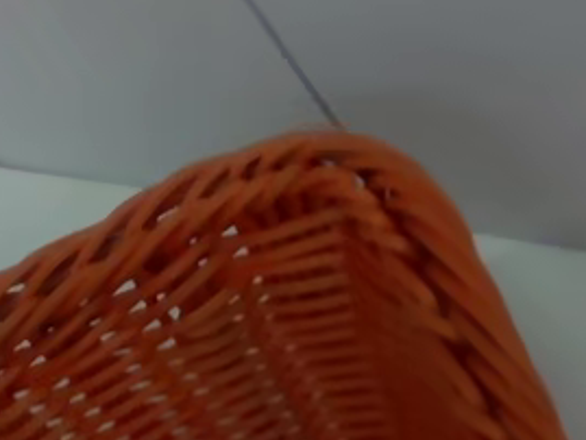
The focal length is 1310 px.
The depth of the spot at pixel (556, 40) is 24.8 centimeters.
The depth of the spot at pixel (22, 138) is 40.7 centimeters.
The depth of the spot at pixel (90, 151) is 39.3 centimeters.
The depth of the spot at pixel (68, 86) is 35.7 centimeters.
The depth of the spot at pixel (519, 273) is 33.2 centimeters.
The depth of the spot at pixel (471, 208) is 32.4 centimeters.
